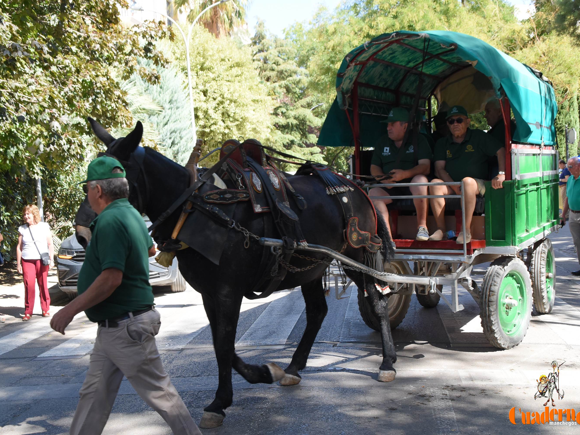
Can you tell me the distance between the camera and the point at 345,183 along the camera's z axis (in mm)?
5645

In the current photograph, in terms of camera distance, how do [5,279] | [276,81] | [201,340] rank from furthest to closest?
1. [276,81]
2. [5,279]
3. [201,340]

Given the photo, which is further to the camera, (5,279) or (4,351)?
(5,279)

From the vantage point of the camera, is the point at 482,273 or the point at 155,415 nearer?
the point at 155,415

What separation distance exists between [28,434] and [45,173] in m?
10.5

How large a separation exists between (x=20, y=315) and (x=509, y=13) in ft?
81.7

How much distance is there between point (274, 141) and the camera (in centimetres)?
4240

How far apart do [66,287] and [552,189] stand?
25.9 ft

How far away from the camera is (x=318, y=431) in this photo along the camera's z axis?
4021 millimetres

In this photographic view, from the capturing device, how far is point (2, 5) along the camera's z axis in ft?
28.9

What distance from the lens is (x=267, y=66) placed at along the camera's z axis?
161 feet

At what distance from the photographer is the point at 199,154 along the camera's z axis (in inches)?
172

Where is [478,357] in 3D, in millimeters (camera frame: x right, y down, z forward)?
(1860, 1383, 5625)

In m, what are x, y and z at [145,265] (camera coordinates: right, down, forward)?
(-0.83, 0.28, 3.28)

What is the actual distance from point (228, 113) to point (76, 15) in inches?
806

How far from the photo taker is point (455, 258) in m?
5.50

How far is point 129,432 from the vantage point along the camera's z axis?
164 inches

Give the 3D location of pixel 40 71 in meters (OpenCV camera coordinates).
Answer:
(-4.30, -2.51, 9.75)

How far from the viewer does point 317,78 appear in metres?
27.5

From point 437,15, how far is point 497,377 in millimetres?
19937

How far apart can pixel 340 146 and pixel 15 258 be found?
10.3 metres

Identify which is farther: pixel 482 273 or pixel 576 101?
pixel 576 101

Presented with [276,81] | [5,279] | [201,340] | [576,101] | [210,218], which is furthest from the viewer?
[276,81]
